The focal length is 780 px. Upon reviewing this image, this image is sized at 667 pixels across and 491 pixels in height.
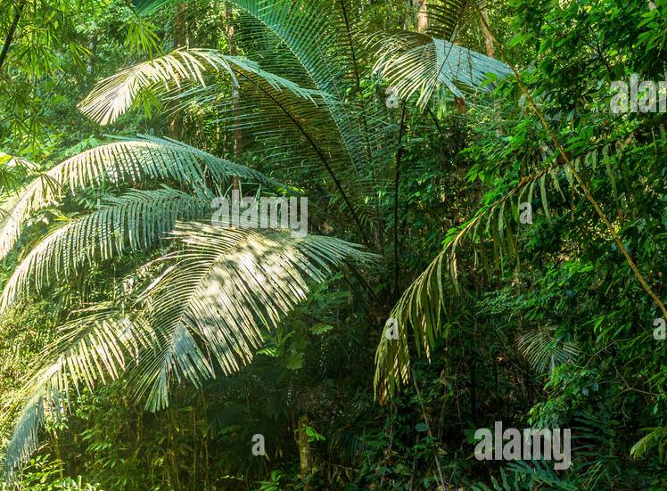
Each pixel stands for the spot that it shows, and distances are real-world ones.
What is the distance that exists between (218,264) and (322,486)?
1906 millimetres

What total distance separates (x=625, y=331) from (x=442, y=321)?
5.23ft

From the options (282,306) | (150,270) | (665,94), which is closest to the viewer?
(665,94)

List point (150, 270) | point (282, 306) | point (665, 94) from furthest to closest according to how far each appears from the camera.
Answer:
point (150, 270) > point (282, 306) > point (665, 94)

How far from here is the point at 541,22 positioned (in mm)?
3434

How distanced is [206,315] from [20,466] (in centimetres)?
177

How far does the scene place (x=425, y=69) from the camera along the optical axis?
13.8 feet

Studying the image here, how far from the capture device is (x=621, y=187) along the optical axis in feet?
10.0

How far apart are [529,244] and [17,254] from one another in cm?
449

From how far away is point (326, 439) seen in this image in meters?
5.55

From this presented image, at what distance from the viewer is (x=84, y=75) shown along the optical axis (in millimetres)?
6858

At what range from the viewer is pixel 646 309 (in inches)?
135

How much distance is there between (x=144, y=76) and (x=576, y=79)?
97.7 inches

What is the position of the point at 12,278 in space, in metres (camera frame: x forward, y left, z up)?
(4.92, 2.11, -0.22)

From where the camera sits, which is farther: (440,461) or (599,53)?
(440,461)

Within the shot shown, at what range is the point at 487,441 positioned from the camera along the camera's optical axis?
518cm

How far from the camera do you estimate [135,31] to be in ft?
11.4

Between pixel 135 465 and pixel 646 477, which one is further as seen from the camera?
pixel 135 465

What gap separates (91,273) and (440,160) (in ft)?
9.07

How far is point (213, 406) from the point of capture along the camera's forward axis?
5.69m

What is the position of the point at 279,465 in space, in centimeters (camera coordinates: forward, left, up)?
(567, 40, -162)

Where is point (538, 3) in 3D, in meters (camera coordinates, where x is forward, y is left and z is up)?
(3.48, -0.88, 1.05)
